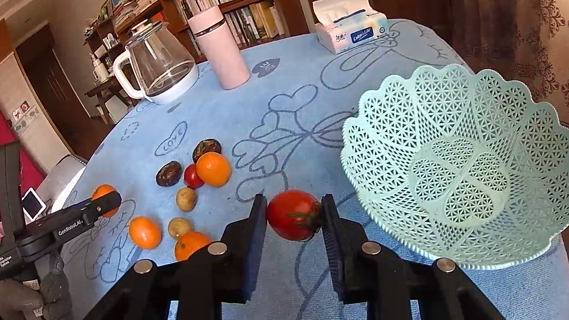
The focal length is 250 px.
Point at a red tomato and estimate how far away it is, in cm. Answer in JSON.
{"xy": [293, 215], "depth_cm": 11.0}
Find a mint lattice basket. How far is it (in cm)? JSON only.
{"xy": [462, 166], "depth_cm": 18.8}
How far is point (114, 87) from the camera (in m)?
2.546
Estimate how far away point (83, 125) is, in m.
3.385
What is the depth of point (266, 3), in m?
1.133
